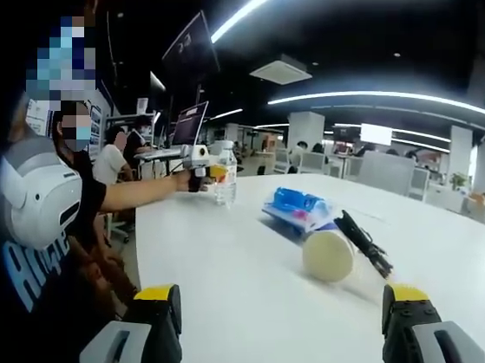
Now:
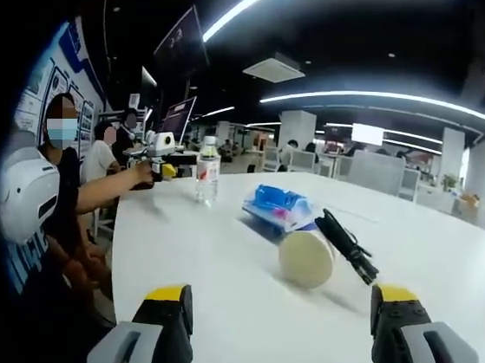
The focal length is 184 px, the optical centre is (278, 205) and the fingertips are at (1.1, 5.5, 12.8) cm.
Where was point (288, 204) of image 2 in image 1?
[307, 205]
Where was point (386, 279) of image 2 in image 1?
[398, 278]
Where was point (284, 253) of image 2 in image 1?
[307, 252]
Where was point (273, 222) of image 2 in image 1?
[294, 222]
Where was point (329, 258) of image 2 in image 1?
[349, 255]
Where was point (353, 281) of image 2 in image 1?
[371, 275]
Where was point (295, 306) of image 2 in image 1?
[315, 301]
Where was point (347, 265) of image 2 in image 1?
[366, 261]
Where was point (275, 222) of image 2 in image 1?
[295, 223]
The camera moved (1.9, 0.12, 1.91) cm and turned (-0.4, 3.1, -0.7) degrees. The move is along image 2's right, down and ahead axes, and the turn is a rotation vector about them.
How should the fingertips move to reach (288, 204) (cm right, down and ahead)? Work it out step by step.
In image 1: (307, 205)
Lens distortion: small
With the camera's turn undone = (307, 205) rotated by (0.4, -3.1, 0.7) degrees = (297, 204)
Disparity in x = 297 − 288 = 9 px, too small to triangulate
Estimated depth ≈ 33.5 cm
Right of the camera ≈ 1.7 cm
Down from the camera ≈ -0.3 cm
Offset = (right, down, depth) − fingertips = (1.7, -0.3, 33.5) − (1.1, 5.5, 12.8) = (0.6, -5.8, 20.7) cm
Between the fingers? no
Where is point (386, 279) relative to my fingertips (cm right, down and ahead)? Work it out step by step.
In image 1: (398, 278)
Lens distortion: too large to triangulate
Estimated depth ≈ 23.5 cm
Right of the camera ≈ 16.8 cm
Down from the camera ≈ 11.6 cm
Offset = (right, down, depth) − fingertips = (16.8, 11.6, 23.5) − (1.1, 5.5, 12.8) = (15.7, 6.1, 10.7) cm
Between the fingers? no
